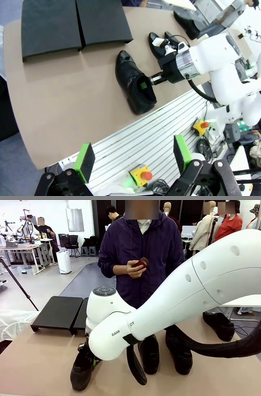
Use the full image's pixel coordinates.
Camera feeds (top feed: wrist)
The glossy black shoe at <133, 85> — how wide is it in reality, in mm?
104 mm
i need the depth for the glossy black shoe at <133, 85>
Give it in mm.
507 mm
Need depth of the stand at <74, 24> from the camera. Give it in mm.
461 mm
